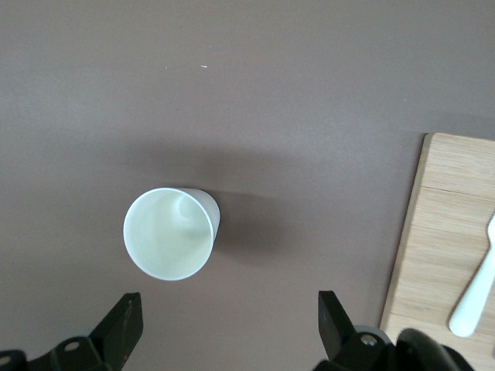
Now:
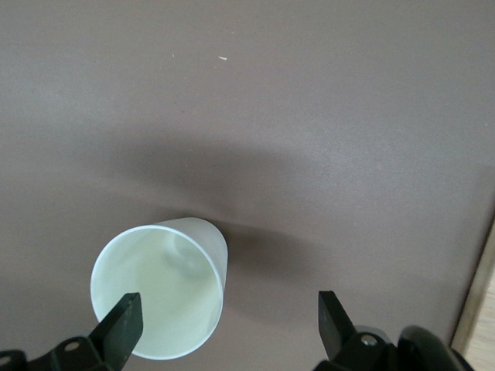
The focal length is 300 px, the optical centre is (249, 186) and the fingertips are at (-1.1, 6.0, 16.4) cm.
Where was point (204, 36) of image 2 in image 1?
[188, 51]
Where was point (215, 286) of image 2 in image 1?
[210, 238]
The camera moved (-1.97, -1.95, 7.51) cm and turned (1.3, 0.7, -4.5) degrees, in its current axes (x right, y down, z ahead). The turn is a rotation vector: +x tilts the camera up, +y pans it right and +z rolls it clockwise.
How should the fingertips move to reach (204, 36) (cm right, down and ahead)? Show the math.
Match in image 1: (188, 51)
Lens distortion: small
With the camera's turn undone = (188, 51) rotated by (-1.3, -0.7, 4.5) degrees = (195, 54)
Shift in y = 54 - 36 = 18 px
Pixels from centre = 54 - 186 = -132 px
Depth = (focal length * move down - pixels from centre * move ahead) / shift = (300 * (-1.95) - (-132) * 7.51) / 18 = (-585 - (-991.32)) / 18 = 406.32 / 18 = 22.6 cm
Right of the camera = (x - centre x) * depth / focal length = (204 - 249) * 22.6 / 300 = -3.4 cm
Down from the camera = (y - centre y) * depth / focal length = (36 - 186) * 22.6 / 300 = -11.3 cm
From the fingertips = (right, down, depth) - fingertips = (-3.4, -11.3, 22.6) - (-1.1, 6.0, 16.4) = (-2.3, -17.3, 6.2) cm
Between the fingers? no
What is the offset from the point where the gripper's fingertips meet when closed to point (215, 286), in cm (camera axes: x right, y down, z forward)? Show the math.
Match in image 1: (210, 238)
Lens distortion: small
With the camera's turn undone = (210, 238) rotated by (-1.3, -0.7, 4.5) degrees = (202, 242)
Shift in y = 242 - 286 = -44 px
Pixels from centre = 242 - 186 = 56 px
Depth = (focal length * move down - pixels from centre * move ahead) / shift = (300 * (-1.95) - 56 * 7.51) / (-44) = (-585 - 420.56) / (-44) = -1005.56 / (-44) = 22.9 cm
Right of the camera = (x - centre x) * depth / focal length = (215 - 249) * 22.9 / 300 = -2.6 cm
Down from the camera = (y - centre y) * depth / focal length = (286 - 186) * 22.9 / 300 = 7.6 cm
From the fingertips = (right, down, depth) - fingertips = (-2.6, 7.6, 22.9) - (-1.1, 6.0, 16.4) = (-1.5, 1.6, 6.5) cm
Between the fingers? no
